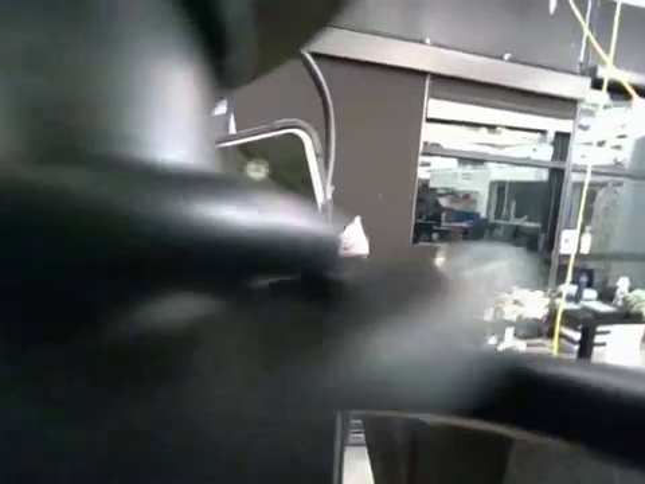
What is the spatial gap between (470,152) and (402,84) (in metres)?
0.848

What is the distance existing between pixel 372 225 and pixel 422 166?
65.8cm

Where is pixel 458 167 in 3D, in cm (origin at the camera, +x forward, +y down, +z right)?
(367.2, -62.7, 114.4)

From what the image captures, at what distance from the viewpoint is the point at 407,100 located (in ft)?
11.075

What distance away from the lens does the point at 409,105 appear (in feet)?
11.108

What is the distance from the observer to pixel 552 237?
4.008 m

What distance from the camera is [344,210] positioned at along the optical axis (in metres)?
3.405

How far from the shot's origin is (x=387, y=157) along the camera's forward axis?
342.4 centimetres

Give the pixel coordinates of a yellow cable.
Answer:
(610,67)

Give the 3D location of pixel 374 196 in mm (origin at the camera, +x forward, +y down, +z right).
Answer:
(3446, -356, 407)

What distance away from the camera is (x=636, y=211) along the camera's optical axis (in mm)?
4148

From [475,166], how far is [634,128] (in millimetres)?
1603

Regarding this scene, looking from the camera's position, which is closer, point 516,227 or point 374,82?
point 374,82

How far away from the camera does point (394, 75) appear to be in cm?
331.5

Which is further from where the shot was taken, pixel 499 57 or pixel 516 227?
pixel 516 227

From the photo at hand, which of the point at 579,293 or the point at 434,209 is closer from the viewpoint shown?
the point at 579,293

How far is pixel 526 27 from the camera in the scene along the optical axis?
11.401 feet

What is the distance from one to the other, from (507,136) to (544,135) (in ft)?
1.210
